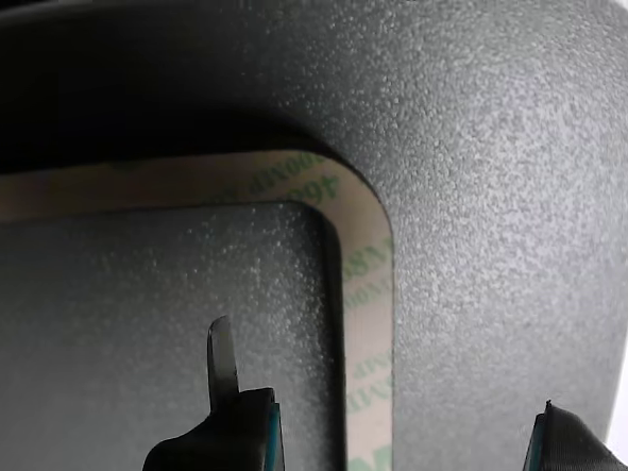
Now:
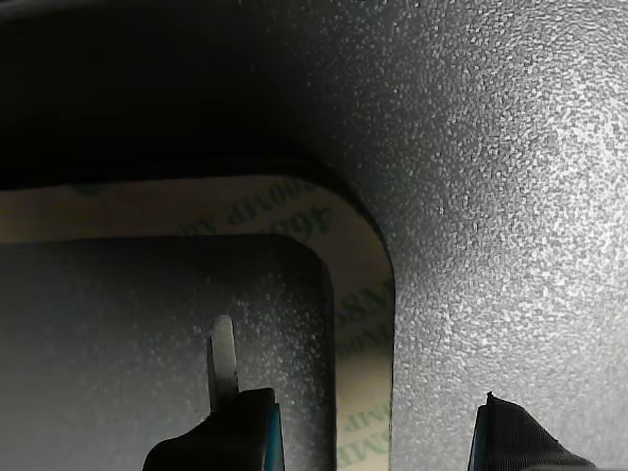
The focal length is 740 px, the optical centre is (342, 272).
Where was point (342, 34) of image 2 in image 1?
[338, 31]
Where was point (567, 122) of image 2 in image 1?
[531, 103]
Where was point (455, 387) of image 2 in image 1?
[443, 341]
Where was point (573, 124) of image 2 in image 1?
[536, 105]
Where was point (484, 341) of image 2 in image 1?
[467, 298]
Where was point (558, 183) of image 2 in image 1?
[525, 156]
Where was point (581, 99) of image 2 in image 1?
[542, 83]
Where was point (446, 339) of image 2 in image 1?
[435, 297]
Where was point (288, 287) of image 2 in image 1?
[295, 254]
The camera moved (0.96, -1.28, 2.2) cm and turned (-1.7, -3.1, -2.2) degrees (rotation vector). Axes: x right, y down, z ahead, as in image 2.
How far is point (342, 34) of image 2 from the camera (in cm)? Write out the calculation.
In image 1: (338, 31)
Lens distortion: too large to triangulate
Estimated depth ≈ 12.9 cm
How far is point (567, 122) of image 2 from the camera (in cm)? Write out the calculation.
In image 1: (531, 103)
Lens distortion: too large to triangulate
Estimated depth ≈ 13.6 cm
